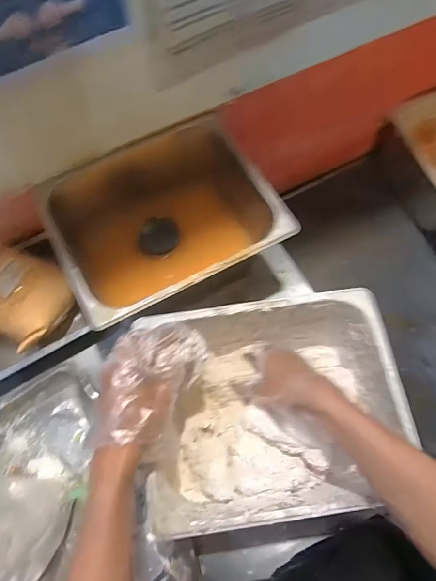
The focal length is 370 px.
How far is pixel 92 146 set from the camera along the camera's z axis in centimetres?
59.7

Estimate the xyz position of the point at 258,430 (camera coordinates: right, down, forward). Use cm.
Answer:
(5.5, 19.0, 49.6)

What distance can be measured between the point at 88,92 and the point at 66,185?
145 mm

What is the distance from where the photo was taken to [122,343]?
16.10 inches

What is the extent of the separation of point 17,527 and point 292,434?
1.197ft

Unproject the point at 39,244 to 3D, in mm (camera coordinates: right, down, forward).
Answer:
(-286, -73, 590)

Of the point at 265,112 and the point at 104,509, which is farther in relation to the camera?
the point at 265,112

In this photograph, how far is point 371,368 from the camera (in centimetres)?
52.0

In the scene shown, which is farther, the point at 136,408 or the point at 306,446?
the point at 306,446

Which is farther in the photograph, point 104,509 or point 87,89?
point 87,89

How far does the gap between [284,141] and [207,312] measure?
530 mm

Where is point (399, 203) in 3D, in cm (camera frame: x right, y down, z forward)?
(48.1, -22.8, 105.1)

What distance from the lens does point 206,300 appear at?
669 millimetres

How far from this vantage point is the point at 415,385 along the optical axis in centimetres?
83.2

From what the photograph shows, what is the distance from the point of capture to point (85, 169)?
61.3 centimetres

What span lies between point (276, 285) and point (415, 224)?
55.4 centimetres

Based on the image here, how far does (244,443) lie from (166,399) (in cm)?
17.4

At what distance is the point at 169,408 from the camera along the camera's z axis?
0.382m

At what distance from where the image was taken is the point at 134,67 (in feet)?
1.737

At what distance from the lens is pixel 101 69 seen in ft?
1.658

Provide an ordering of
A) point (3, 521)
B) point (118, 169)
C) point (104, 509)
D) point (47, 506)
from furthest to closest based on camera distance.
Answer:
point (118, 169)
point (47, 506)
point (3, 521)
point (104, 509)

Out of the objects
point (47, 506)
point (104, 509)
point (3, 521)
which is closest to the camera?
point (104, 509)

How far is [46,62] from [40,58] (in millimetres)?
12
